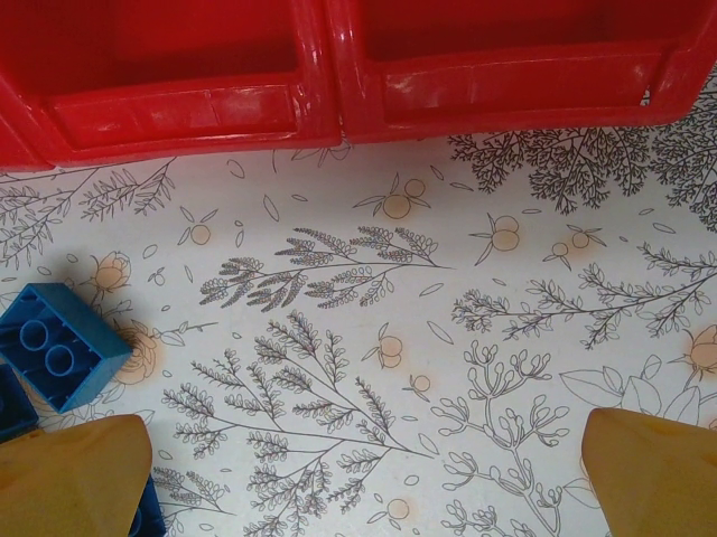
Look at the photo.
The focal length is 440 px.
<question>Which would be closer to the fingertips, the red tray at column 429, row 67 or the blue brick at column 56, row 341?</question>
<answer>The red tray is nearer.</answer>
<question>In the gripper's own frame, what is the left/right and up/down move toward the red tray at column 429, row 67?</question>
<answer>The sideways and vertical offset from the gripper's axis to the red tray at column 429, row 67 is 22 mm right and 71 mm up.</answer>
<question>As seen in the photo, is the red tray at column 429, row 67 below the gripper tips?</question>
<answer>No.</answer>
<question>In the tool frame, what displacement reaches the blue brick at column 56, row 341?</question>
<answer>Go 131 mm left, 35 mm down and 85 mm forward.</answer>
